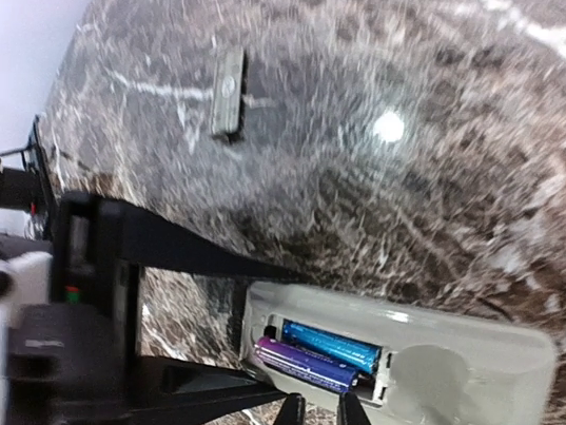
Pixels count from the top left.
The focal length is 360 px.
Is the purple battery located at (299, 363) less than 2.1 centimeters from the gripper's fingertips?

No.

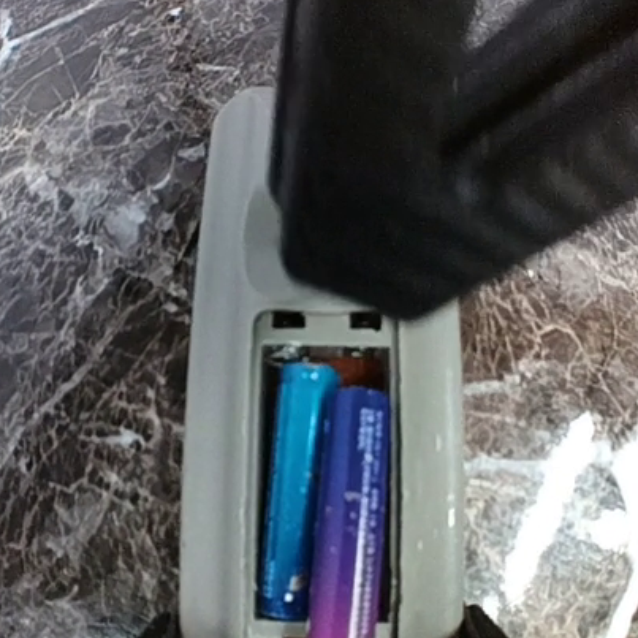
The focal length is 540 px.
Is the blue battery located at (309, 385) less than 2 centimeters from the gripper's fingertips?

No.

